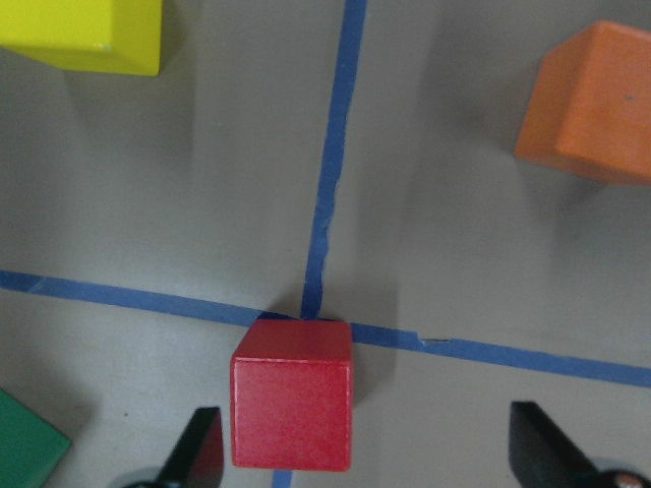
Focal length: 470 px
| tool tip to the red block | 4.0 centimetres |
